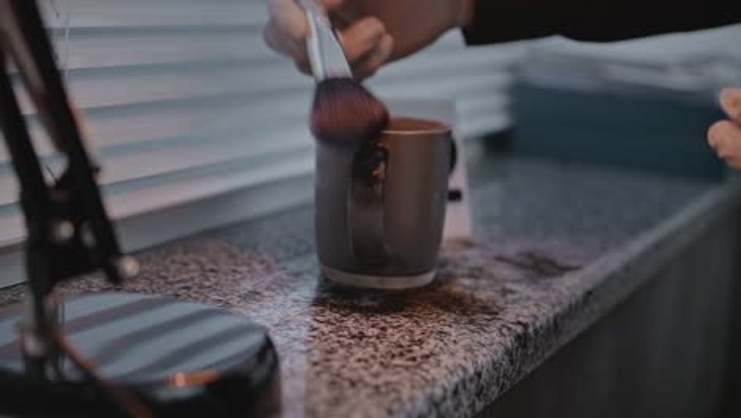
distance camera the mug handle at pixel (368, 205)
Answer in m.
roughly 0.681 m
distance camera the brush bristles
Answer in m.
roughly 0.664 m
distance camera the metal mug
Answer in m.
roughly 0.697 m
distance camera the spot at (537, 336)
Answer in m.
roughly 0.700 m
